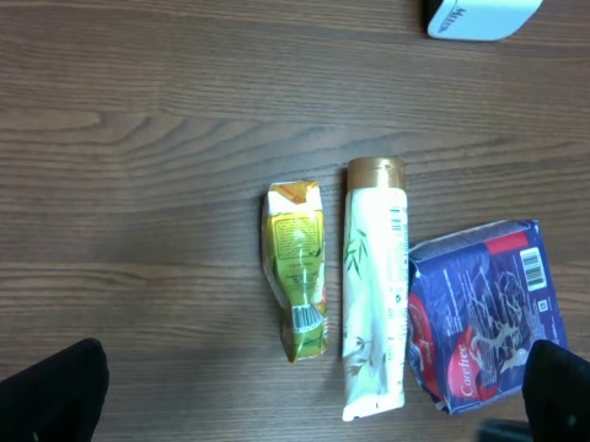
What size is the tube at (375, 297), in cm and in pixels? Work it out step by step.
Physical span ≈ 19.6 cm
Endpoints: (375, 157), (375, 413)
Apparent span = 413 - 157 = 256 px
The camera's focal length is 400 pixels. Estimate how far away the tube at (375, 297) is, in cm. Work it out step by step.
Depth = focal length × physical span / apparent span = 400 × 19.6 / 256 = 30.6 cm
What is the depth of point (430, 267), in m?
0.308
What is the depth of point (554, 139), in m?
0.392
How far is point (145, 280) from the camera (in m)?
0.325
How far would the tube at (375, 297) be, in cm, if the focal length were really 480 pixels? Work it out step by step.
Depth = focal length × physical span / apparent span = 480 × 19.6 / 256 = 36.8 cm
